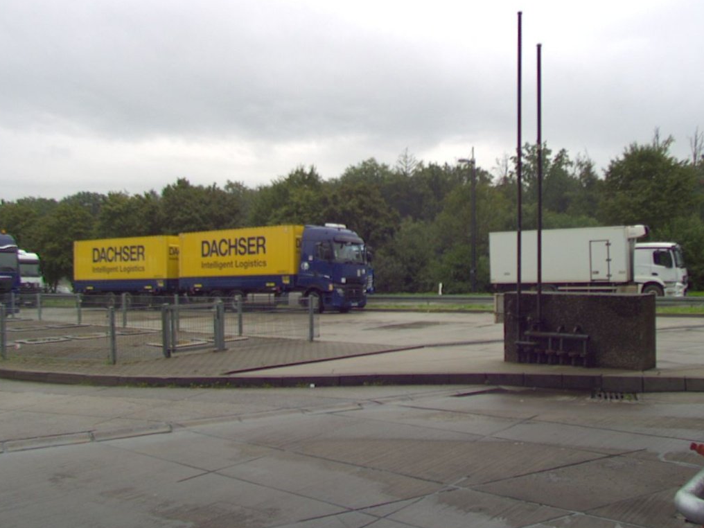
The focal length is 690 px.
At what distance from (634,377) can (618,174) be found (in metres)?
38.7

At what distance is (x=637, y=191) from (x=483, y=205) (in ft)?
35.8

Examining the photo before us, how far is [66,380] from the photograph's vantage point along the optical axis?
10.5 metres

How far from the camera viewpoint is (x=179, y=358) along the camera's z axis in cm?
1198

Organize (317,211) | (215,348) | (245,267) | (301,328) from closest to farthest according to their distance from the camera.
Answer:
(215,348), (301,328), (245,267), (317,211)

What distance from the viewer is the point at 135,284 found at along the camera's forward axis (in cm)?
3798

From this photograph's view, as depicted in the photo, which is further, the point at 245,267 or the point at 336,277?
the point at 245,267

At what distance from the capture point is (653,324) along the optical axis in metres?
9.59

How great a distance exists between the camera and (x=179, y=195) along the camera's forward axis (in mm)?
64123

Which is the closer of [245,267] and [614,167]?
[245,267]

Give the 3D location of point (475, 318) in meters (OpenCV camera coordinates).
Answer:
(4.84, 2.07, 26.99)

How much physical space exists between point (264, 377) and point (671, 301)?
75.6 feet

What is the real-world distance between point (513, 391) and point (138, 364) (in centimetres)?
611

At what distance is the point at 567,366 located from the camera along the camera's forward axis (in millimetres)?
9929

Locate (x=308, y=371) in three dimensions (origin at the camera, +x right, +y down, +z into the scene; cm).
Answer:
(-65, 154, 1019)

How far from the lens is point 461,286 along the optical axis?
46.4m

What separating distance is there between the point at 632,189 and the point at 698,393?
128ft

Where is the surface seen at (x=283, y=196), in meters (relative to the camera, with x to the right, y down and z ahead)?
(-5.39, -5.21, 55.07)

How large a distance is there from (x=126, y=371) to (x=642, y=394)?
24.4 feet

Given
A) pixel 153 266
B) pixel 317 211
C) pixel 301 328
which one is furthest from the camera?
pixel 317 211

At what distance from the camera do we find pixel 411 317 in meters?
28.1

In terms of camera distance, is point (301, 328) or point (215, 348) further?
point (301, 328)

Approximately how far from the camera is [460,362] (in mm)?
10970
